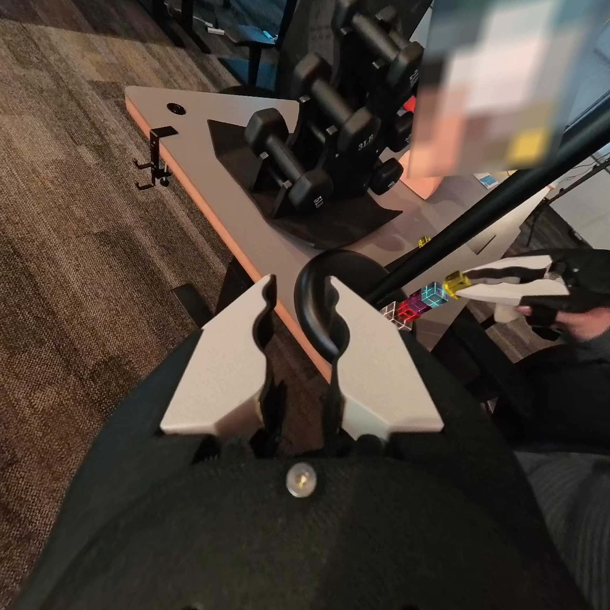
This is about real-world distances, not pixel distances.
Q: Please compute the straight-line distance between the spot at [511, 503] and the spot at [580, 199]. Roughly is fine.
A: 599 cm
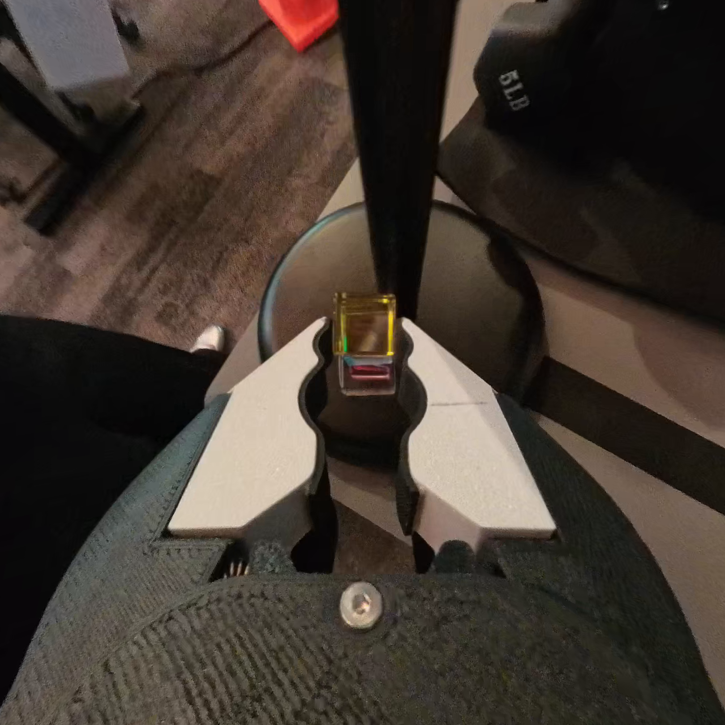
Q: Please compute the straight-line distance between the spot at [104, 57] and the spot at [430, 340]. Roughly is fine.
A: 146 cm
